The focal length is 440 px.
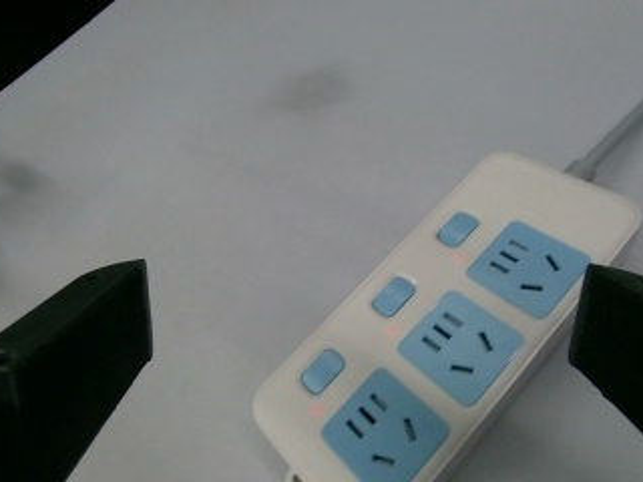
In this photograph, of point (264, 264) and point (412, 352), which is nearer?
point (412, 352)

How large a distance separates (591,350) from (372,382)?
0.089 m

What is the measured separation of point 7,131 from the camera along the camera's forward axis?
448mm

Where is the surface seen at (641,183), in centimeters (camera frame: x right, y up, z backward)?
(15.1, 2.7, -20.7)

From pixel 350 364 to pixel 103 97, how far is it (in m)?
0.387

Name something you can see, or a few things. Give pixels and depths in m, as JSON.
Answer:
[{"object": "power strip", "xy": [451, 332], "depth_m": 0.165}]

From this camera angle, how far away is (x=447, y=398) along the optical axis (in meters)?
0.153

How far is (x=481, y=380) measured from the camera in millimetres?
152

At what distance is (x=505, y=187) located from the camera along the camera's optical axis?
19.3cm

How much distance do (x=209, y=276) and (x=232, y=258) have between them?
0.65 inches

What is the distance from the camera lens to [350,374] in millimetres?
168

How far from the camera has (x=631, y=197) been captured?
8.07 inches

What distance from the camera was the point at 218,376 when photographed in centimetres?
21.6

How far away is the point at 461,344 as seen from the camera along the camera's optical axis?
161 mm

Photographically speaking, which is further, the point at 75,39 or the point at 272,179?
the point at 75,39

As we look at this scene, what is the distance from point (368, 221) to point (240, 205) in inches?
3.43

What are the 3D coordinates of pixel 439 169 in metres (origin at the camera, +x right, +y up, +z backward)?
(0.066, 0.040, -0.246)

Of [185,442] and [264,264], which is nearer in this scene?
[185,442]
